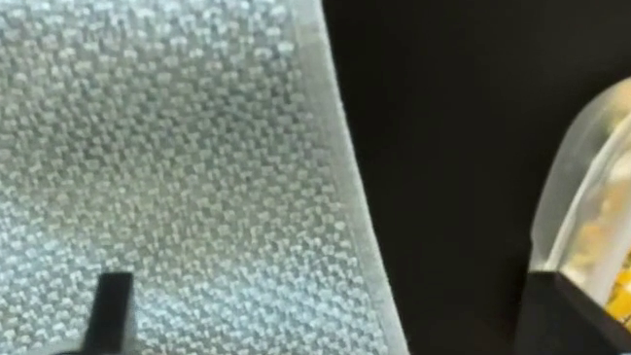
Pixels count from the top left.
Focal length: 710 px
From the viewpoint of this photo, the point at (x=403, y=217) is 22.0 centimeters away.
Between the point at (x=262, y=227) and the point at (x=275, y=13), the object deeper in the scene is the point at (x=262, y=227).
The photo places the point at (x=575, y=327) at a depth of 14.5 centimeters.
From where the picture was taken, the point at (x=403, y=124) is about 20.9 centimeters away.
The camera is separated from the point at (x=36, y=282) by 19.0 centimeters.
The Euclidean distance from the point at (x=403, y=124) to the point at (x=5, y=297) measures 12.3 centimeters.
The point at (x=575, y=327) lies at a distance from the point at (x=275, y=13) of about 8.8 centimeters.
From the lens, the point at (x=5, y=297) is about 18.9 centimeters away.
